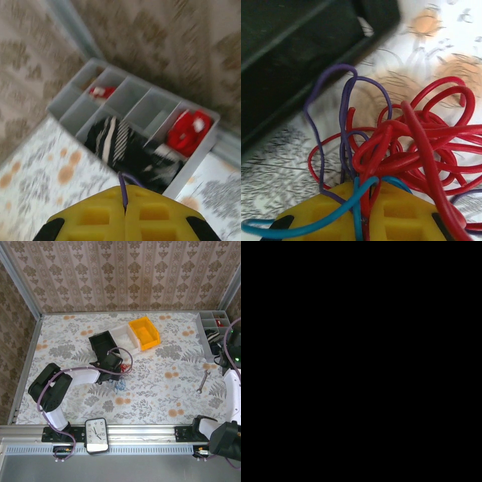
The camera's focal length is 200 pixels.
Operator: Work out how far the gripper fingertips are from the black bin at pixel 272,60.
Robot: 6.9 centimetres
